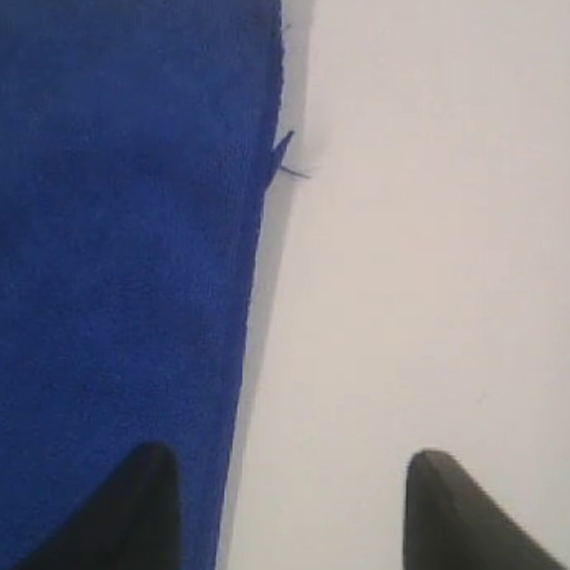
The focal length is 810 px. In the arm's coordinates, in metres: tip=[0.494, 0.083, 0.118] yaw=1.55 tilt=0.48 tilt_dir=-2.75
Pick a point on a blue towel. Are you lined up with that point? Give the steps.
Blue towel: pixel (20, 144)
Where the gripper would land: (358, 438)
Gap right in the image ≈ -0.107 m
Gap up in the image ≈ 0.088 m
Image right, in the arm's axes = (cos(yaw), sin(yaw)) = (cos(1.55), sin(1.55)) = (0.021, 1.000)
Image up, in the arm's axes = (-sin(yaw), cos(yaw)) = (-1.000, 0.021)
Move = gap right × image right + gap up × image up = -0.107 × (0.021, 1.000) + 0.088 × (-1.000, 0.021) = (-0.090, -0.105) m
Target = tip + move = (0.494, 0.083) + (-0.090, -0.105) = (0.404, -0.022) m
Distance to move = √((-0.090)² + (-0.105)²) = 0.138 m
Lined up (within 0.02 m)? 0.138 ≥ 0.02, so no
